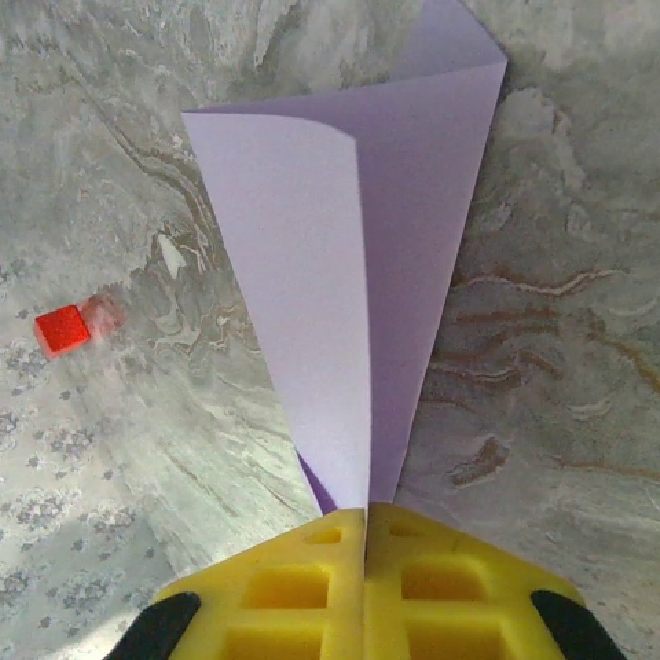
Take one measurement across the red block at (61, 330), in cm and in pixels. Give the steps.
True size ≈ 3.2 cm
Endpoints: (53, 311), (70, 349)
Size in pixels = sqrt((70 - 53)^2 + (349 - 311)^2) = 42 px
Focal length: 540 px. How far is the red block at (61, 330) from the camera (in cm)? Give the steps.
Distance from the camera = focal length * true size / size in pixels = 540 * 3.2 / 42 = 41.1 cm
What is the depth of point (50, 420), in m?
0.660
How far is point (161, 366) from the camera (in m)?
0.295
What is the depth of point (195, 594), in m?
0.064
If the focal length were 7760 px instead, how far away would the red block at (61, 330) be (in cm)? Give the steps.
Distance from the camera = focal length * true size / size in pixels = 7760 * 3.2 / 42 = 591.2 cm
